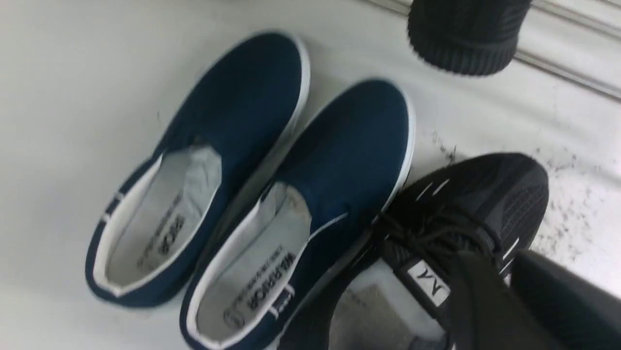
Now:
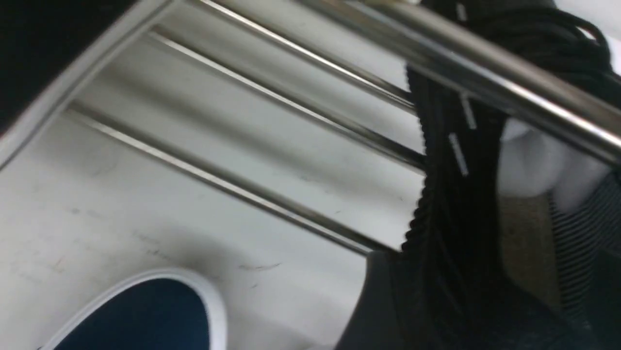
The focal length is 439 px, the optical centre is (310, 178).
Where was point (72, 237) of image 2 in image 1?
[215, 23]
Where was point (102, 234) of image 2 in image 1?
[232, 22]
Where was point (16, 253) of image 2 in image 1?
[185, 29]
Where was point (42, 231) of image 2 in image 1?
[199, 19]
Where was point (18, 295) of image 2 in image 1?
[187, 51]
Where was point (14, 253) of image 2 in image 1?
[184, 29]
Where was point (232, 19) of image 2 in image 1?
out of view
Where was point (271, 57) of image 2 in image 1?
out of view
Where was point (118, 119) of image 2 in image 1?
out of view
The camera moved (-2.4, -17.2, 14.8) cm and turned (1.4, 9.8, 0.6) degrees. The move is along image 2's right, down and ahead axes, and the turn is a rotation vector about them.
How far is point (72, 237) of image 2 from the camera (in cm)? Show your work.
Same point in image 1: (215, 23)
Lens distortion: small
With the camera's turn undone = (215, 23) rotated by (-1.4, -9.8, -0.6) degrees = (132, 28)
Shift in y = 28 − 237 = -209 px
Pixels from centre = 28 − 178 = -150 px
Depth = (focal length × move down − pixels from centre × move ahead) / shift = (439 × (-17.2) − (-150) × 14.8) / (-209) = (-7550.8 − (-2220)) / (-209) = -5330.8 / (-209) = 25.5 cm
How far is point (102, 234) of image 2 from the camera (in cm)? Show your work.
Same point in image 1: (232, 22)
Lens distortion: small
With the camera's turn undone = (232, 22) rotated by (-1.4, -9.8, -0.6) degrees = (151, 28)
Shift in y = 28 − 234 = -206 px
Pixels from centre = 28 − 178 = -150 px
Depth = (focal length × move down − pixels from centre × move ahead) / shift = (439 × (-17.2) − (-150) × 14.8) / (-206) = (-7550.8 − (-2220)) / (-206) = -5330.8 / (-206) = 25.9 cm
